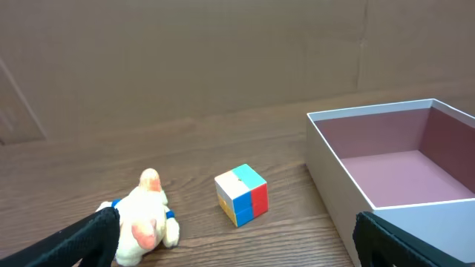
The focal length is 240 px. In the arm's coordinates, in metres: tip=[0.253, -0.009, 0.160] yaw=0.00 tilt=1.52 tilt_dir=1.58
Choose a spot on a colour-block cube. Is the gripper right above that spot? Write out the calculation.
Colour-block cube: at (241, 185)
Where the gripper would land: below the picture
Gap right in the picture ~ -0.007 m
Gap up in the picture ~ 0.157 m
Picture right, in the arm's axes = (cos(yaw), sin(yaw)) = (cos(0.00), sin(0.00)) = (1.000, 0.000)
Picture up, in the arm's axes = (-sin(yaw), cos(yaw)) = (0.000, 1.000)
Move = gap right * picture right + gap up * picture up = -0.007 * (1.000, 0.000) + 0.157 * (0.000, 1.000) = (-0.007, 0.157) m
New position = tip + move = (0.253, -0.009) + (-0.007, 0.157) = (0.246, 0.148) m
Length of the move = sqrt((-0.007)**2 + 0.157**2) = 0.157 m
Lined up (within 0.02 m)? 0.157 >= 0.02, so no
